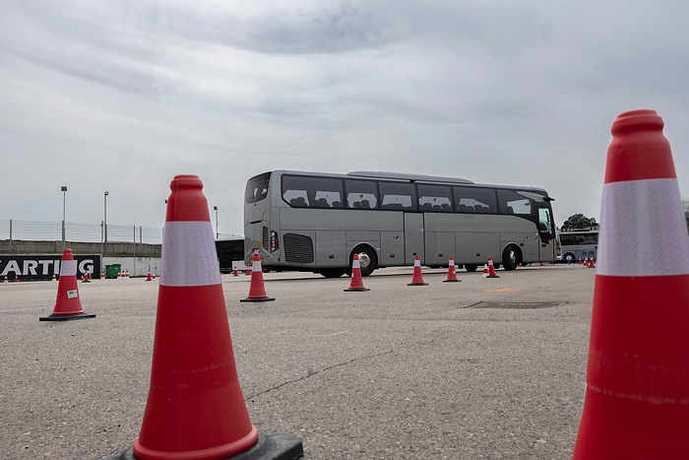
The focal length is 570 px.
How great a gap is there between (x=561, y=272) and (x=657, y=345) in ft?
66.2

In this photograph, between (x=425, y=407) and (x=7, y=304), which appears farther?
(x=7, y=304)

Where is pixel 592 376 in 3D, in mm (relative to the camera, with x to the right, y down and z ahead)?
(717, 425, 1655)

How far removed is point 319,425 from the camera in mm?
2602

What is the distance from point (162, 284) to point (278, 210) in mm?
16553

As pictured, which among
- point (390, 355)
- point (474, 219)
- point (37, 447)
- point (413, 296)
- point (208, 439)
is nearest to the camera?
point (208, 439)

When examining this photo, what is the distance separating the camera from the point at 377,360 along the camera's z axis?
4070 millimetres

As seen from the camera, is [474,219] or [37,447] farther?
[474,219]

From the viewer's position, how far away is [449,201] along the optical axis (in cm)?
2283

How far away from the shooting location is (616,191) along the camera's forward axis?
1710 millimetres

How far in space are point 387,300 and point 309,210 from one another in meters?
10.5

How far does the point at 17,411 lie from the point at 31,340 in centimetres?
286

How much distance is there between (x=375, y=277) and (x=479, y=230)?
18.1 feet

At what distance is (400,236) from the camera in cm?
2134

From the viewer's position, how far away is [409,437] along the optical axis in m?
2.40

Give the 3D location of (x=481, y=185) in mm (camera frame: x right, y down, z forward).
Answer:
(5715, -1844, 23781)

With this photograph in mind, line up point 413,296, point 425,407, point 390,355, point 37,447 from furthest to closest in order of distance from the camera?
point 413,296 > point 390,355 > point 425,407 > point 37,447

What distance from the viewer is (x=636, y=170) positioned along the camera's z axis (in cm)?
167

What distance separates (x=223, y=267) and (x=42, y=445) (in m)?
36.8

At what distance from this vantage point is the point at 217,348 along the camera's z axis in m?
2.21

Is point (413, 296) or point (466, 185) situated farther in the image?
point (466, 185)

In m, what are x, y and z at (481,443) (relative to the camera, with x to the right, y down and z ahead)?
(0.56, 0.86, 2.31)

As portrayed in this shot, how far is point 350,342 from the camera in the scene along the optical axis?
4902 mm
